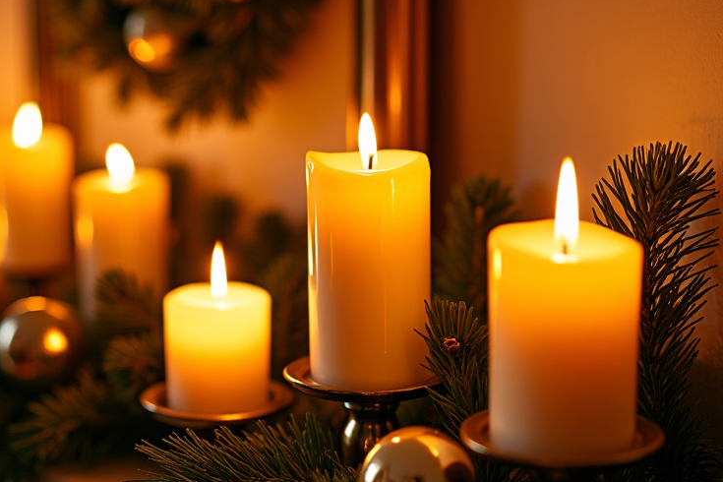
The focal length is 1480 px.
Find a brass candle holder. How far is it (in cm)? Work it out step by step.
Pixel: (562, 471)
Opposite edges: (461, 441), (658, 449)
Size in pixels = √((658 - 461)² + (449 - 441)²) = 197 px
Physical size ≈ 9.2 cm
Distance = focal length · physical size / size in pixels = 1480 · 9.2 / 197 = 69.1 cm
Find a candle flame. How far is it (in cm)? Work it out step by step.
Pixel: (567, 209)
Opposite edges: (566, 254), (567, 156)
Size in pixels = √((567 - 566)² + (254 - 156)²) = 98 px
Physical size ≈ 4.4 cm
Distance = focal length · physical size / size in pixels = 1480 · 4.4 / 98 = 66.4 cm
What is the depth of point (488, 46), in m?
0.947
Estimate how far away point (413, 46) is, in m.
0.963
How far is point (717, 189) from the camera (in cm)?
79.8
